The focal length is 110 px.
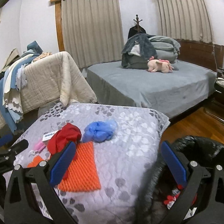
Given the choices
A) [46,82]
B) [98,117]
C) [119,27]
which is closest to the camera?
[98,117]

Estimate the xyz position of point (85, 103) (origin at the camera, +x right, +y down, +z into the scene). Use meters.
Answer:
(-0.131, -0.040, 0.518)

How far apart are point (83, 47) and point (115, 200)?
2.621 metres

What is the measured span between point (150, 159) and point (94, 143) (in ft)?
0.558

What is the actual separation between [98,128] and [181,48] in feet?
8.613

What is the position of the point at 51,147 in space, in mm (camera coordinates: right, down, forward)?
(-151, 85, 219)

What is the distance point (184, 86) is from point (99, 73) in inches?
41.40

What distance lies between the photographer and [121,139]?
0.306 m

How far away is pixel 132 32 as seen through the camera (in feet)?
7.097

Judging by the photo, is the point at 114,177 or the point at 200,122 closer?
the point at 114,177

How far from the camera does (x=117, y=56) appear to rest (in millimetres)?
2464

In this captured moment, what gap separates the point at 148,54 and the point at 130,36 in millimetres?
1674

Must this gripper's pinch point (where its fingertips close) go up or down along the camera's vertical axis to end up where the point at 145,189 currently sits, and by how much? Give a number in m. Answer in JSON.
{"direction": "down", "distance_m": 0.105}

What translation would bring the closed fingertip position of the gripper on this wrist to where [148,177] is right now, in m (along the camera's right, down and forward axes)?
(0.061, 0.091, 0.042)

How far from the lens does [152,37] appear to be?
1111 millimetres

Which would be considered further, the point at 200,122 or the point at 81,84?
the point at 200,122

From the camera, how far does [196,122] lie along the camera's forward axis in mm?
926

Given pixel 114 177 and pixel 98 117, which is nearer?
pixel 114 177

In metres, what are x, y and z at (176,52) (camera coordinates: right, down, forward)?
(0.796, -0.761, 0.996)

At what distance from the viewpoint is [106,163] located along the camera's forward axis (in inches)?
9.65

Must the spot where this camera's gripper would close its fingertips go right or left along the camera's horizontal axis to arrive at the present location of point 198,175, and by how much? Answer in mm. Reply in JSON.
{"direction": "right", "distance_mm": 51}

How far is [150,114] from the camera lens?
37.7 cm

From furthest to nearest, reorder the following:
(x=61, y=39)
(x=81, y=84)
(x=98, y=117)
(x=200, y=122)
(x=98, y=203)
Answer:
1. (x=61, y=39)
2. (x=200, y=122)
3. (x=81, y=84)
4. (x=98, y=117)
5. (x=98, y=203)

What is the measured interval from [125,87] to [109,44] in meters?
2.092

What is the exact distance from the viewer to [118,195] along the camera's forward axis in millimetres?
169

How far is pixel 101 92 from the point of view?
1.329 m

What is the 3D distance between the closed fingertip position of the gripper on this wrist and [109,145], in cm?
17.8
